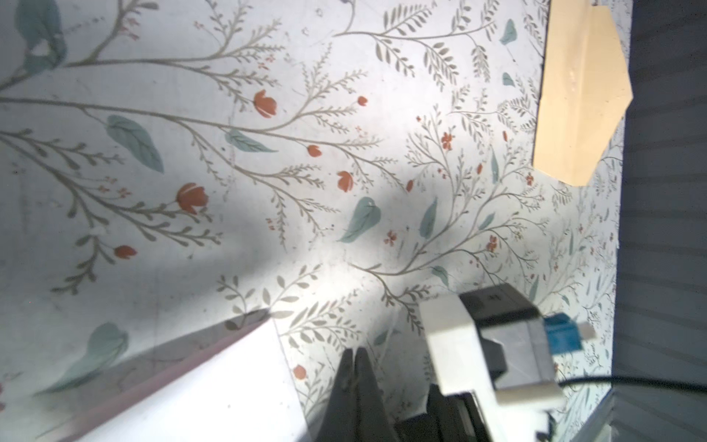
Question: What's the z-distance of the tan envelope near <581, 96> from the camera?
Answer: I'd estimate 32.6 cm.

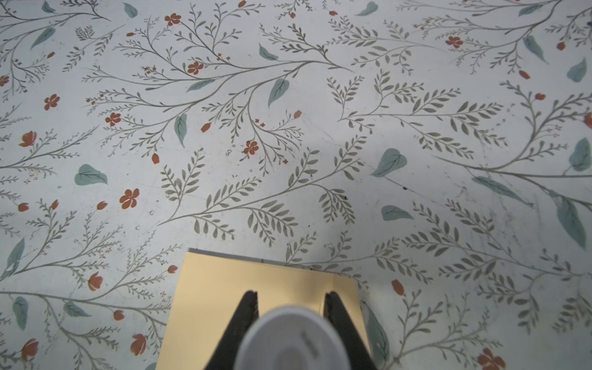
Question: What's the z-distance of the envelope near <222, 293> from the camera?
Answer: I'd estimate 17.5 cm.

